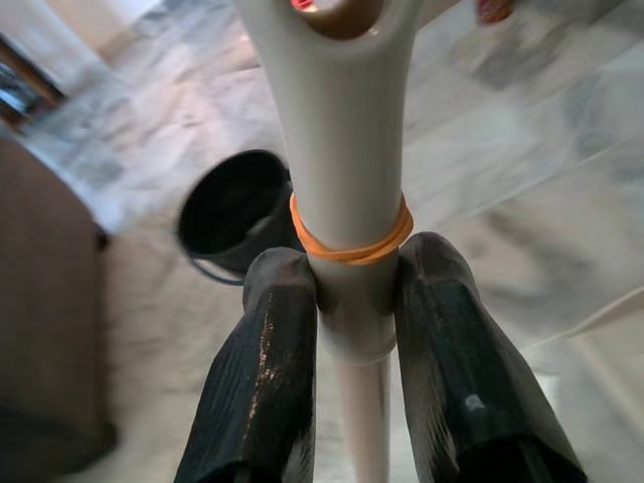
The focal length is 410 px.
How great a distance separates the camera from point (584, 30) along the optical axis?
1.057 m

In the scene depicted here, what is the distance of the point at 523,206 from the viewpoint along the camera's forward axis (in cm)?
89.0

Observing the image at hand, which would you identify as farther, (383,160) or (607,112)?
(607,112)

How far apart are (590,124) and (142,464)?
4.231 ft

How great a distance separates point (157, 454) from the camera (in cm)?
93.7

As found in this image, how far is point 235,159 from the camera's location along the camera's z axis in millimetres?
950

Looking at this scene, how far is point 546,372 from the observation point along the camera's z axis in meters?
0.722

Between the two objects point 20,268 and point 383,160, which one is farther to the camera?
point 20,268

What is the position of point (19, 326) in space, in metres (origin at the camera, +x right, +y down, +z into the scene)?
(-0.636, 0.183, 0.856)

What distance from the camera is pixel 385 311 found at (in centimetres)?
9.5

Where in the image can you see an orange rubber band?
(350, 256)

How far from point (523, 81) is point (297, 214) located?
46.62 inches

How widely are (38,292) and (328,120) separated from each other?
1.111 m

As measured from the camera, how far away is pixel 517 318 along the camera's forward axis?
2.642 feet

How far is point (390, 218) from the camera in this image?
0.250 ft

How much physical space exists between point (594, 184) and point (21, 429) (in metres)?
1.278

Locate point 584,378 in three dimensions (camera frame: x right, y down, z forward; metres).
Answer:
(0.446, 0.237, 0.685)

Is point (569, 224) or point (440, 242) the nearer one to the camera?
point (440, 242)
